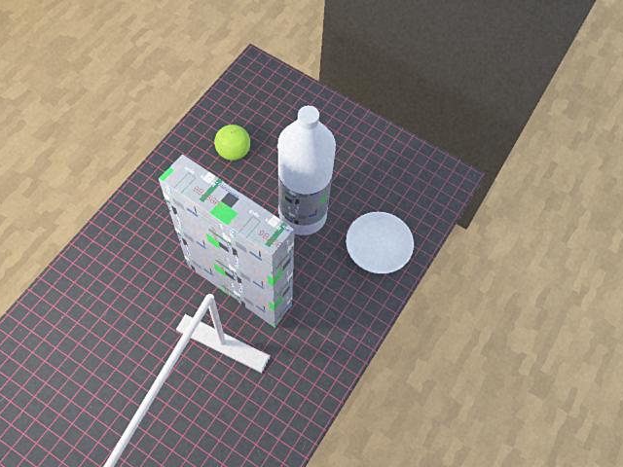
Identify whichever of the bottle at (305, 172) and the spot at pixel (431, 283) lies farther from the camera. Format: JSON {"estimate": "spot at pixel (431, 283)"}
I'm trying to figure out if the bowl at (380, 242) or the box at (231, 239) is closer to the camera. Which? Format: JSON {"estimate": "box"}
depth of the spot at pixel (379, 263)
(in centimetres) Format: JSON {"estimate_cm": 120.2}
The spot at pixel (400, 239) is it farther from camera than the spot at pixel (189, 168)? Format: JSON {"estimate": true}
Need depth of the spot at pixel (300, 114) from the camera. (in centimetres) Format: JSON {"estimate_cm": 96.2}
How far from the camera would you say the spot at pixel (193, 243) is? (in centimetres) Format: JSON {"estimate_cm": 105.7}
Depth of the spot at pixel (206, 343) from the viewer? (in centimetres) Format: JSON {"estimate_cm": 112.1}
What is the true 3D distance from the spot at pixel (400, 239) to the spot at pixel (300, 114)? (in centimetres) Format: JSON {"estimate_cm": 36.0}
